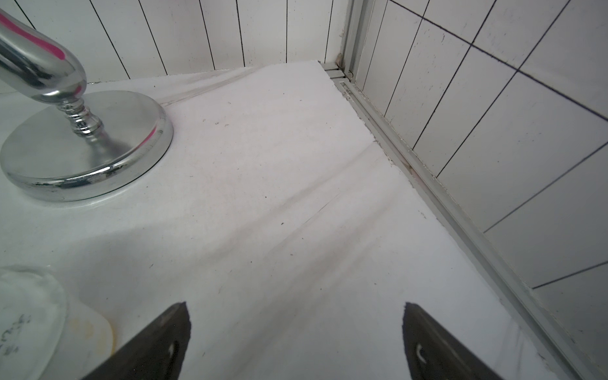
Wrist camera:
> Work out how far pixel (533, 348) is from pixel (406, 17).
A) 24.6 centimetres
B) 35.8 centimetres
B
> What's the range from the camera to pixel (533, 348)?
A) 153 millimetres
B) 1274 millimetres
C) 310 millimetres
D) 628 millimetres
A
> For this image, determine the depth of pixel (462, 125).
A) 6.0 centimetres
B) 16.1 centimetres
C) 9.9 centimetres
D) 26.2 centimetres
D
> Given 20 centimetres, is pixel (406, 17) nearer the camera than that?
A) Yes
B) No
B
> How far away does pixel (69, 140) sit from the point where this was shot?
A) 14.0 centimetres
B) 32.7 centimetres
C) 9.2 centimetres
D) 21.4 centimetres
D
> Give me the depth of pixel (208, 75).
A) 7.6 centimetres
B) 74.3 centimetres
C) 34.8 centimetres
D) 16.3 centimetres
C
